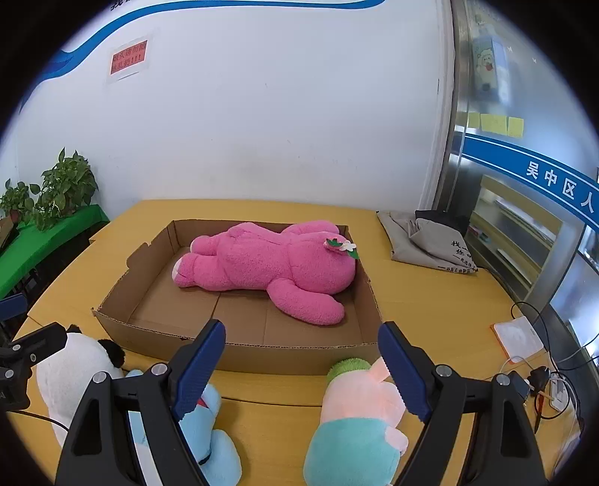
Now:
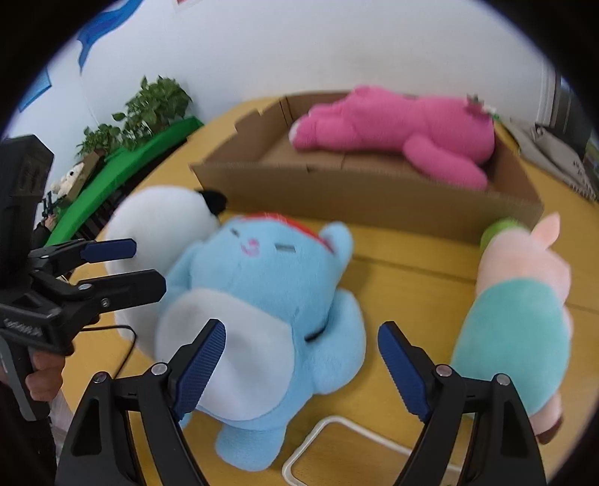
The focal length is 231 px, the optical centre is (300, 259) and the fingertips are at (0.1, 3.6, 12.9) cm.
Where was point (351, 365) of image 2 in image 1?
[233, 478]
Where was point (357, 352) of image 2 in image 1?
[235, 471]
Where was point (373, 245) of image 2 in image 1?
[240, 388]
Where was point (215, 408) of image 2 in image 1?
out of view
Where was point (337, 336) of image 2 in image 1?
[219, 463]
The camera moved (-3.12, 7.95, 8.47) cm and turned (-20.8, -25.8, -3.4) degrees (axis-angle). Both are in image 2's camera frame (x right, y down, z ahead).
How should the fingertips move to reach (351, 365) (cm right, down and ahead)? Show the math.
Same point in image 1: (233, 478)
Lens distortion: too large to triangulate
Depth ≈ 14.7 cm
Right of the camera ≈ 3.6 cm
Down from the camera ≈ 7.4 cm
From the fingertips = (right, down, depth) − fingertips = (3.6, 7.4, 14.7) − (0.1, 3.6, 12.9) = (3.5, 3.8, 1.8) cm
Is that point where the fingertips would close? no
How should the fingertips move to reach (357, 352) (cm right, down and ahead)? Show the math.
Same point in image 1: (235, 471)
Lens distortion: too large to triangulate
Depth ≈ 15.2 cm
Right of the camera ≈ 4.0 cm
Down from the camera ≈ 6.7 cm
From the fingertips = (right, down, depth) − fingertips = (4.0, 6.7, 15.2) − (0.1, 3.6, 12.9) = (3.9, 3.1, 2.3) cm
Is that point where the fingertips would close? no
